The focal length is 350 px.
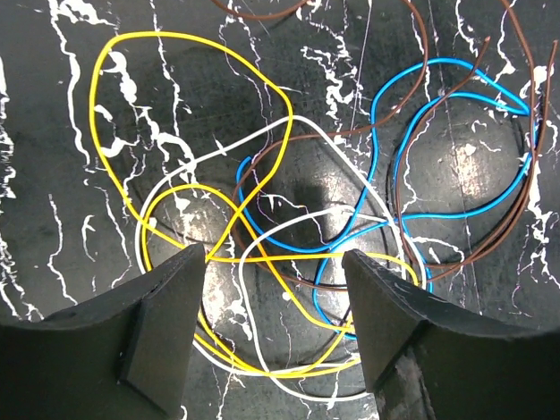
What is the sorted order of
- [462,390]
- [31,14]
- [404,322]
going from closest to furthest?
[462,390], [404,322], [31,14]

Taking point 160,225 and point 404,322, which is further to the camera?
point 160,225

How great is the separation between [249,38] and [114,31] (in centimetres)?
7.4

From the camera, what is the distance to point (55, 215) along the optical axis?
0.203m

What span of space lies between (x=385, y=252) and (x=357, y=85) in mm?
98

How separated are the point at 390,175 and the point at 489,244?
0.074 meters

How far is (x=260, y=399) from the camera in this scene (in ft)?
0.709

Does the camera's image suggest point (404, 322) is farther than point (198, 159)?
No

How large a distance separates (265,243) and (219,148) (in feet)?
0.199

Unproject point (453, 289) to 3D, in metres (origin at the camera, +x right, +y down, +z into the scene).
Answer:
(0.105, 0.048, 0.209)

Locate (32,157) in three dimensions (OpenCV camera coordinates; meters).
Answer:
(-0.142, -0.030, 0.199)

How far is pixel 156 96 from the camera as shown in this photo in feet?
0.641

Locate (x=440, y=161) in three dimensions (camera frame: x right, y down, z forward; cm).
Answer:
(9.3, -2.8, 20.0)

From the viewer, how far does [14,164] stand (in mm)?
199

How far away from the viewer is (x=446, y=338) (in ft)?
0.210

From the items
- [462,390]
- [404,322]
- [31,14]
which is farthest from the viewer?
[31,14]

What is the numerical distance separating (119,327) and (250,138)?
0.481 feet

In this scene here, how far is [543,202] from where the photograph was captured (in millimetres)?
203

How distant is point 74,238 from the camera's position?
0.670 ft

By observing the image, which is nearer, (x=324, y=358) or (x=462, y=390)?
(x=462, y=390)

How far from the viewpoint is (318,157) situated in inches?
7.85

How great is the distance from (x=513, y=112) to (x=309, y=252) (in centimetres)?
13.9

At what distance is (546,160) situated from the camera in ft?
0.657
